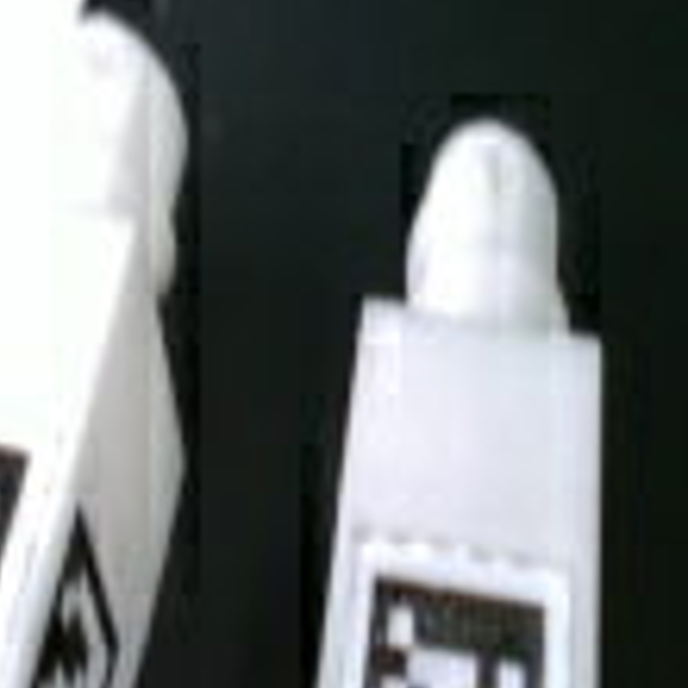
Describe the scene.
Two white parts with rounded tips, likely gripper fingers, stand out against a plain, very dark background. Both carry black-and-white square markers, and the image is blurry.
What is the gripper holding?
Nothing visible
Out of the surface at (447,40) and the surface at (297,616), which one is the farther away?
surface at (447,40)
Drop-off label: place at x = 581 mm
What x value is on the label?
The label gives an x value of 581 mm.
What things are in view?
Two white finger-like parts, black-and-white markers, dark background
